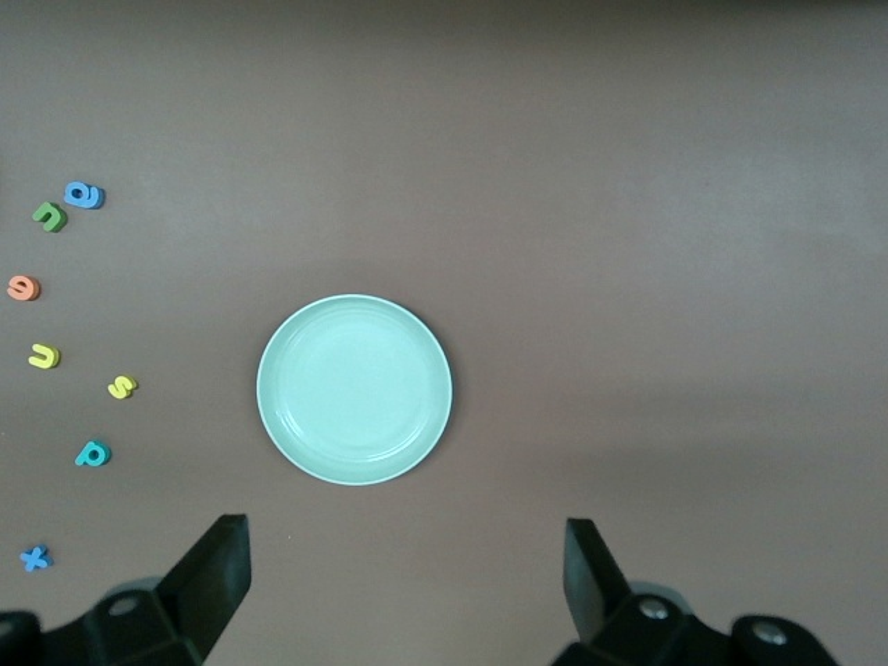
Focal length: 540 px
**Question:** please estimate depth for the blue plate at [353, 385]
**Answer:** Around 0.568 m.

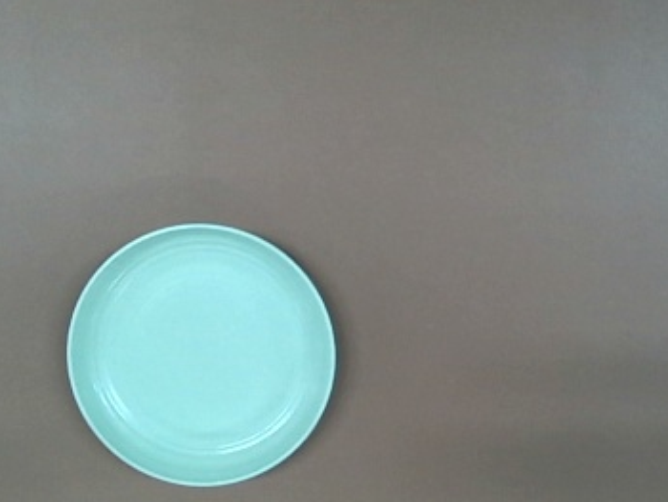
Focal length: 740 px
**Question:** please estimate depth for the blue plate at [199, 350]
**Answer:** Around 0.569 m.

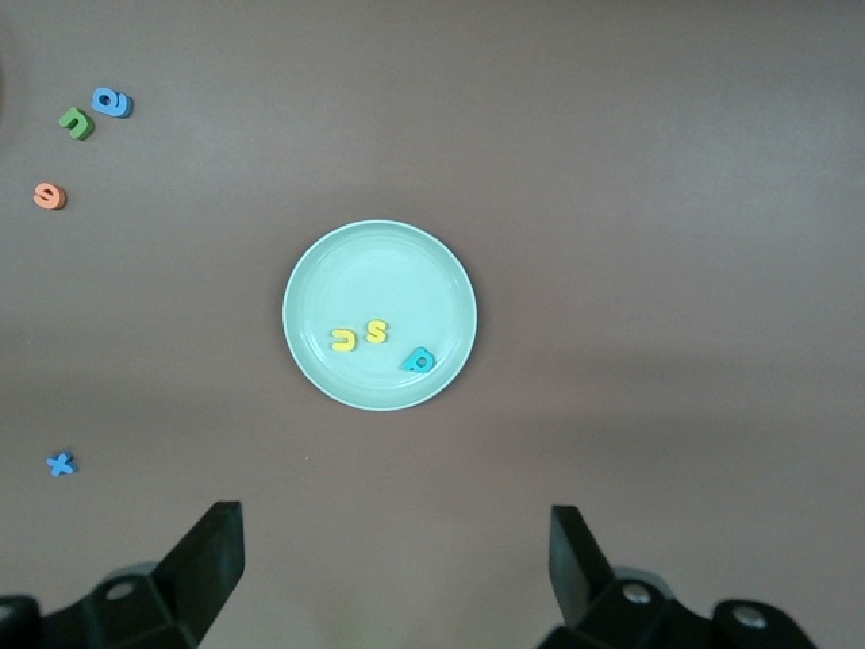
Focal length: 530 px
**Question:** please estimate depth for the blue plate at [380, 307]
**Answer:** Around 0.555 m.

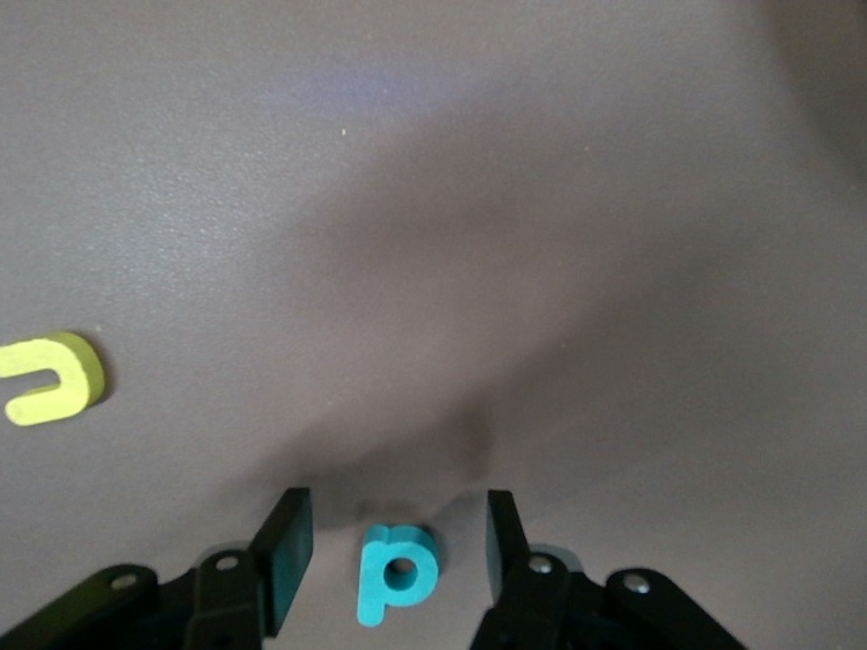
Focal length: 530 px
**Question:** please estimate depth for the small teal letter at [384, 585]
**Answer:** Around 0.163 m.

